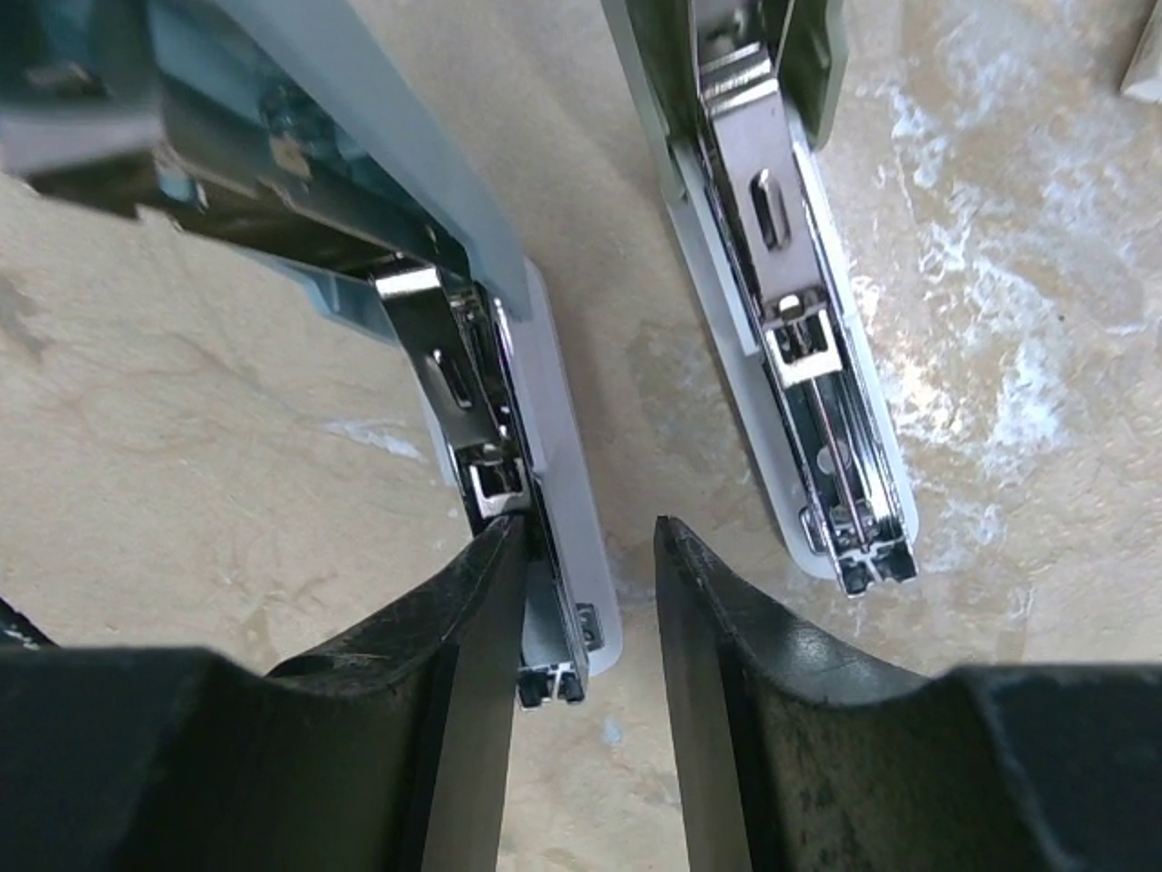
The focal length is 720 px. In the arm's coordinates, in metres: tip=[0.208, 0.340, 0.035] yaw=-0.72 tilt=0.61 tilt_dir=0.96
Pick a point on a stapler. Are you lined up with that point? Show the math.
Stapler: pixel (781, 347)
Spot straight below the gripper: (593, 511)
Offset right in the image ~ 0.036 m
Offset up in the image ~ 0.039 m
Image right, in the arm's axes = (cos(yaw), sin(yaw)) = (cos(-0.72), sin(-0.72)) = (0.752, -0.659)
Image up, in the arm's axes = (-sin(yaw), cos(yaw)) = (0.659, 0.752)
Move = offset right * image right + offset up * image up = 0.036 * (0.752, -0.659) + 0.039 * (0.659, 0.752) = (0.053, 0.006) m
New position = tip + move = (0.208, 0.340) + (0.053, 0.006) = (0.261, 0.346) m
Distance to move = sqrt(0.053**2 + 0.006**2) = 0.053 m
Lined up (within 0.02 m)? 0.053 >= 0.02, so no
